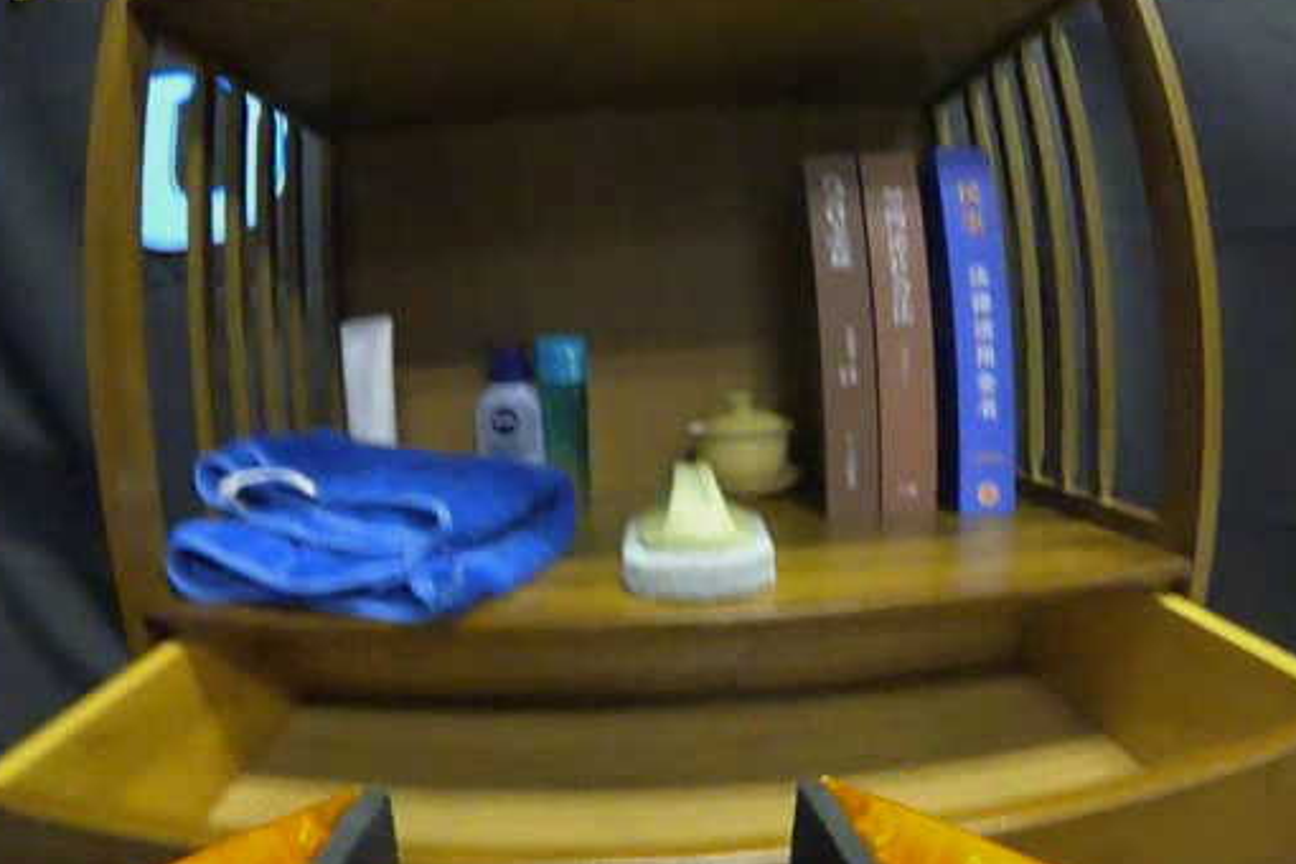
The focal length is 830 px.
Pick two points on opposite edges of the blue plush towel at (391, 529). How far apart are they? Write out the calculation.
Real size ≈ 19.0 cm
Edges: (215, 510), (566, 549)
Size in the image = √((566 − 215)² + (549 − 510)²) = 353 px
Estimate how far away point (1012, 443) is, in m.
0.484
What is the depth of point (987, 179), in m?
0.469
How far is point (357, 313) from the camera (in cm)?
68.8
